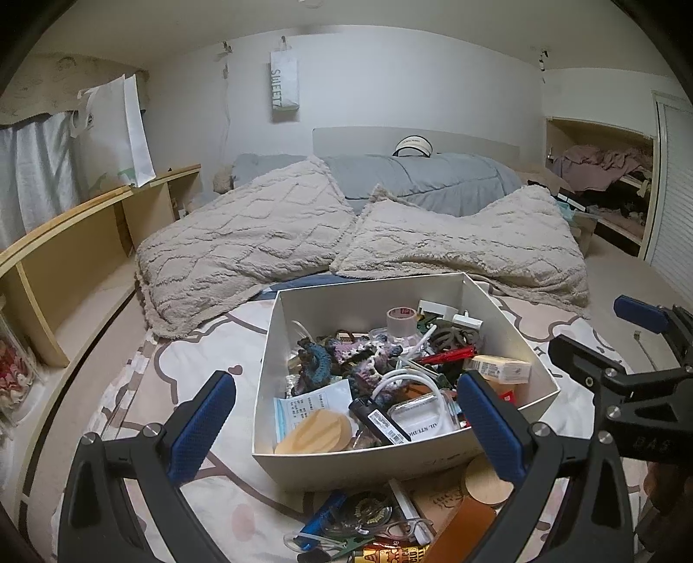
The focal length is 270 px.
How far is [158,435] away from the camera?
0.202ft

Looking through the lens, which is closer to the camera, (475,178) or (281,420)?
(281,420)

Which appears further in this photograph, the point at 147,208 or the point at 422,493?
the point at 147,208

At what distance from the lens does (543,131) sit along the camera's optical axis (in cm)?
103.4

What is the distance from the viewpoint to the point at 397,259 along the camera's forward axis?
0.60 m

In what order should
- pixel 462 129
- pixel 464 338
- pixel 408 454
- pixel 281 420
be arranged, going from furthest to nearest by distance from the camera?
pixel 462 129 → pixel 464 338 → pixel 281 420 → pixel 408 454

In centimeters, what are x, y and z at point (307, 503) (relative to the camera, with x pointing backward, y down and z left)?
(-22.6, 22.6, 4.0)

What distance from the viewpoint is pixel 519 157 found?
3.707ft

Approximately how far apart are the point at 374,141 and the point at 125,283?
1.15 metres

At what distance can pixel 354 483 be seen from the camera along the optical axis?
0.23 m

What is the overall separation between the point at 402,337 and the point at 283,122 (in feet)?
3.65

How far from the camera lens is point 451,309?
1.223 feet

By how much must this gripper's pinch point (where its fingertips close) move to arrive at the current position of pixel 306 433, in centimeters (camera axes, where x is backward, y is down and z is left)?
(-10.1, 9.7, 3.7)

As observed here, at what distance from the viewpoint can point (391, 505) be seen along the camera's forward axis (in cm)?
20.6

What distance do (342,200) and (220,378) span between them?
0.79 meters

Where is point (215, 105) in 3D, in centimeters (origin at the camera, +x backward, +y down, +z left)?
(-88.6, -89.0, 59.7)

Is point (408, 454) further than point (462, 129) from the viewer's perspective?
No

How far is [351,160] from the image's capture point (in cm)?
89.0

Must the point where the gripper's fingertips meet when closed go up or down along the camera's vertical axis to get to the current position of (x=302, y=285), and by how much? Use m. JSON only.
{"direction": "up", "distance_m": 0.062}

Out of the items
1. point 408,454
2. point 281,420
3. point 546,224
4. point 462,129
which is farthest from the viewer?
point 462,129

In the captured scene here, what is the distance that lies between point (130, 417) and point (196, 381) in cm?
13.2

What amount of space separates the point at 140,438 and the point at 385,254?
0.60m

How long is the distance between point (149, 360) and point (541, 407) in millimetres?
567

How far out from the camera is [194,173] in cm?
104.3

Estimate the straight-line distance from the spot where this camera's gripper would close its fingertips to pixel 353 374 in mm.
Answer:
162

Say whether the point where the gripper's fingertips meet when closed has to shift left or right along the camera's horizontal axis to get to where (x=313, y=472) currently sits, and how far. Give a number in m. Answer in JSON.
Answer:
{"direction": "left", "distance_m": 0.027}

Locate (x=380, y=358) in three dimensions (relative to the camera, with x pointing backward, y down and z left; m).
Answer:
(-0.295, 0.070, -0.042)
